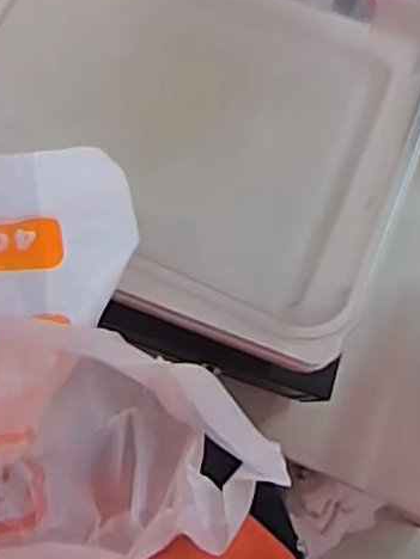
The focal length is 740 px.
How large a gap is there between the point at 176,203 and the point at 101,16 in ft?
0.49

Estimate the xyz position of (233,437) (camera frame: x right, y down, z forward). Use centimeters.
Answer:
(1.3, 8.8, 43.7)

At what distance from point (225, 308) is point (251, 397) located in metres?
0.23

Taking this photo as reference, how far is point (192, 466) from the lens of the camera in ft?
1.40

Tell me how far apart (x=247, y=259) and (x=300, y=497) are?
0.32m

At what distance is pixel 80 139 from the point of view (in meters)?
0.50

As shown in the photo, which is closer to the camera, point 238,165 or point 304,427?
point 238,165

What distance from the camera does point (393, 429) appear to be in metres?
0.71

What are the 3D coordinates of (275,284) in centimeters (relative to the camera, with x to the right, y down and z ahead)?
(4.3, 0.2, 49.3)

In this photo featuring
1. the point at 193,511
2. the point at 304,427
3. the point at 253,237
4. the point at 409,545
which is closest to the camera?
the point at 193,511

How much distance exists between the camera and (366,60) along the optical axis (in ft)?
1.72

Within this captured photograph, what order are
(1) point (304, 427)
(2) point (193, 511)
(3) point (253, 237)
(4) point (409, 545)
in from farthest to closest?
(4) point (409, 545) → (1) point (304, 427) → (3) point (253, 237) → (2) point (193, 511)

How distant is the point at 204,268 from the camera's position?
1.626 feet

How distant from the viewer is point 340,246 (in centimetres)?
49.8

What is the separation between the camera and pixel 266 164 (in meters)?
0.52

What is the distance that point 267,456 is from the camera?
0.44 metres

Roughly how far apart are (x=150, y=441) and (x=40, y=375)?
8.1 centimetres

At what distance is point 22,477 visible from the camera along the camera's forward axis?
437 millimetres

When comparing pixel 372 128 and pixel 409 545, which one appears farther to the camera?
pixel 409 545

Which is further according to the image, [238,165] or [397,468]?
[397,468]

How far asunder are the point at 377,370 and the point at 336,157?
0.27 metres

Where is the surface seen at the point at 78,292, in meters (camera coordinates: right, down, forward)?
(-0.076, 0.007, 0.429)

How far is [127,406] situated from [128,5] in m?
0.28
